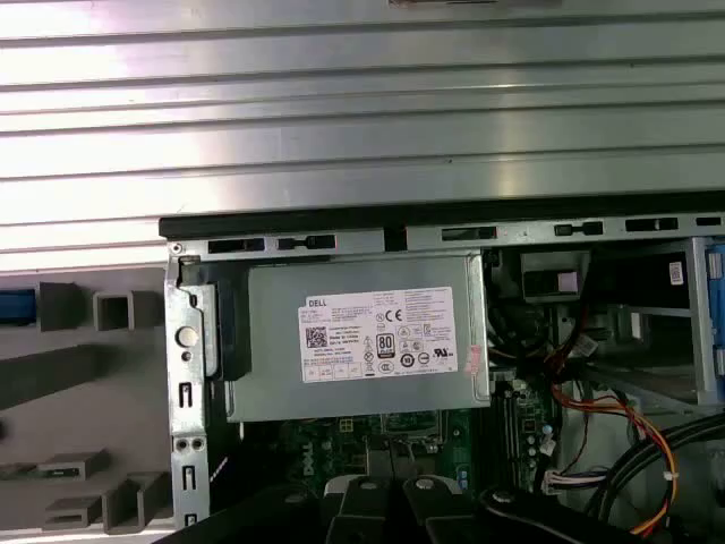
point column 523, row 204 z distance from camera (cm) ... 21.5
farther from viewpoint point column 373, row 489 vs point column 224, row 207 ... point column 224, row 207
point column 66, row 220 / point column 330, row 332 distance (cm) ... 29.3
point column 330, row 332 depth estimate (cm) ... 22.1
nearer to lens (point column 66, row 220 / point column 700, row 332) ... point column 700, row 332
